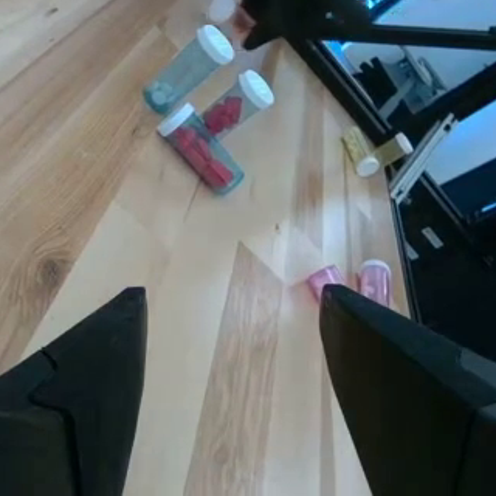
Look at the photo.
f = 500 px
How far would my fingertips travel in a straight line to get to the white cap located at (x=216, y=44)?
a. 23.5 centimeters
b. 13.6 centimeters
a.

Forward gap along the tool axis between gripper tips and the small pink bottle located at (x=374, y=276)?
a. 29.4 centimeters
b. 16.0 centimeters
a.

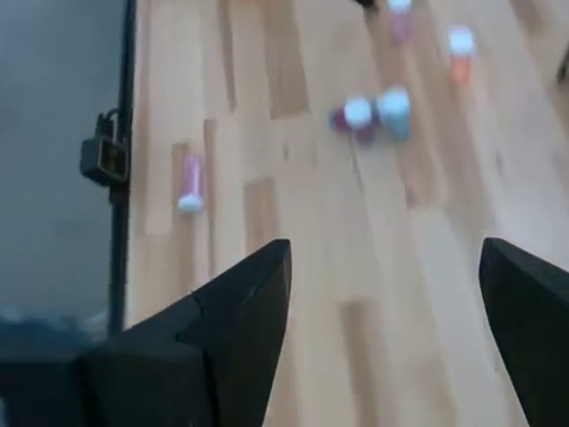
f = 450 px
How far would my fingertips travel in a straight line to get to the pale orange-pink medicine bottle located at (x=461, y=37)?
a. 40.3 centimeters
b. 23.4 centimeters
a.

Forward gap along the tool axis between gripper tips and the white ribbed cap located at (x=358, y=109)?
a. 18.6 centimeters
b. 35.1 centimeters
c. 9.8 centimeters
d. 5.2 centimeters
b.

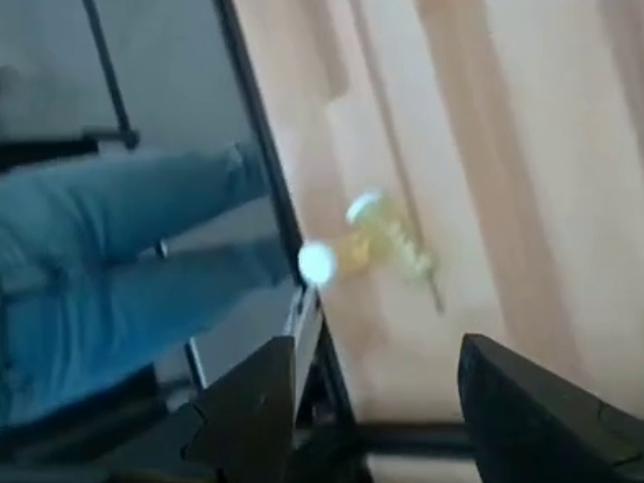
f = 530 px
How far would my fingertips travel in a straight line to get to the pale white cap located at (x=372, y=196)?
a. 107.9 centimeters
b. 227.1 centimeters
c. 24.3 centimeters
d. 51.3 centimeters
c.

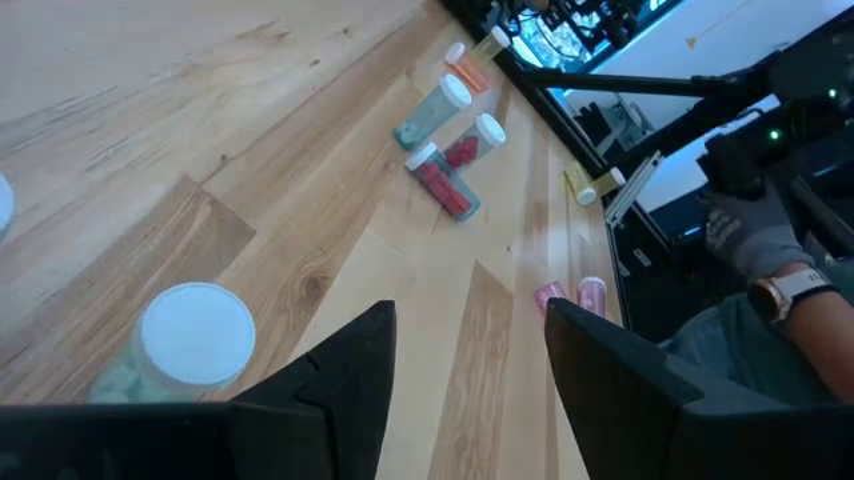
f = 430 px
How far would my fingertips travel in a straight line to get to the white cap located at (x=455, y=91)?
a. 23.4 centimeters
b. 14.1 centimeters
a.

